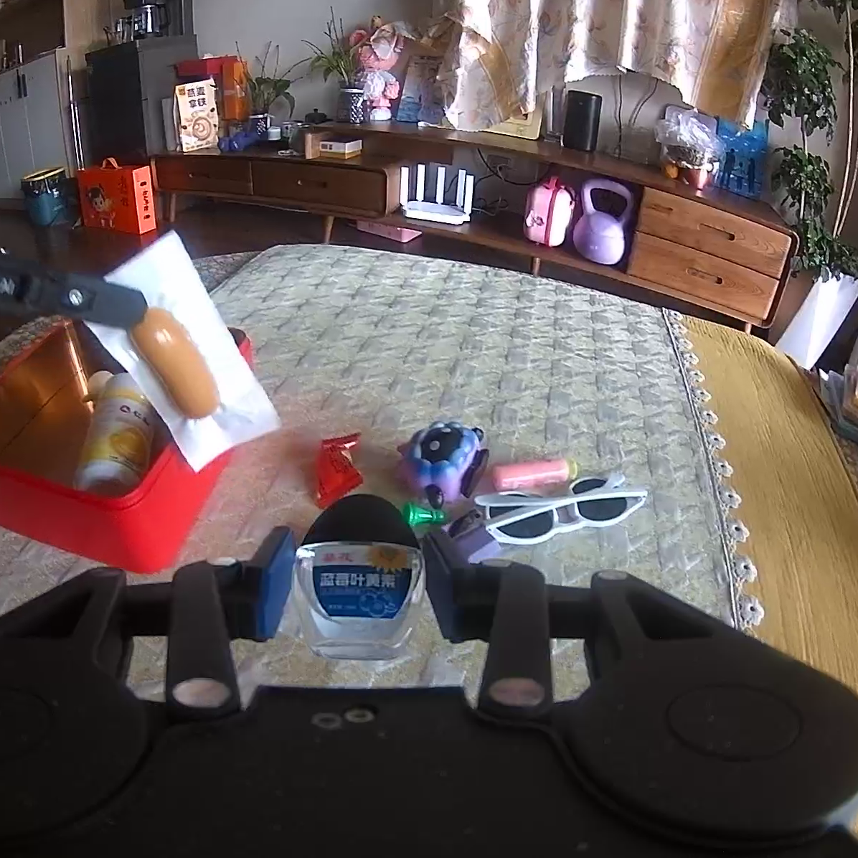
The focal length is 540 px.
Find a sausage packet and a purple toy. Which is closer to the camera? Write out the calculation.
Sausage packet: pixel (186, 356), depth: about 22.7 cm
Purple toy: pixel (440, 456), depth: about 31.3 cm
Compare the depths: 22.7 < 31.3
Answer: sausage packet
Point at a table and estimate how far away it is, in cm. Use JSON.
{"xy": [803, 499], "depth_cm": 33.1}
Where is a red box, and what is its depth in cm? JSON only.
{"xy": [85, 501], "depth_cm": 25.5}
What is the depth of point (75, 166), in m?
2.35
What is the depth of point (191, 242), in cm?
205.4
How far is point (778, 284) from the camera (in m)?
1.23
